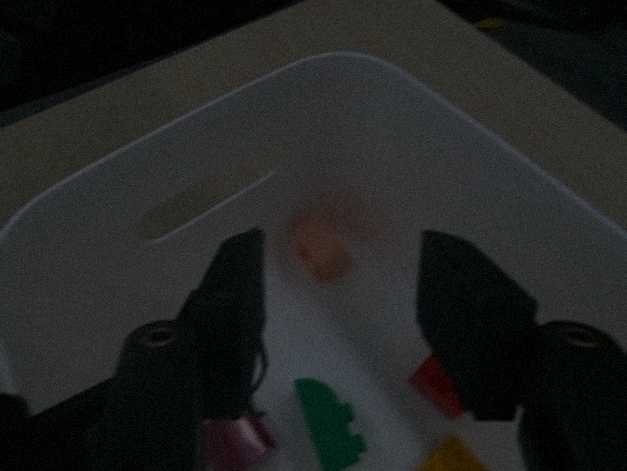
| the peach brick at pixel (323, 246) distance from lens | 0.268 m. |
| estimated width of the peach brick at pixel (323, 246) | 0.026 m. |
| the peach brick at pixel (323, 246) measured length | 0.047 m. |
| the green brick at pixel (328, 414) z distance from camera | 0.226 m. |
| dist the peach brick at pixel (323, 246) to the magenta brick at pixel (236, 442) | 0.121 m. |
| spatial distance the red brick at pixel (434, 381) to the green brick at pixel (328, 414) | 0.060 m. |
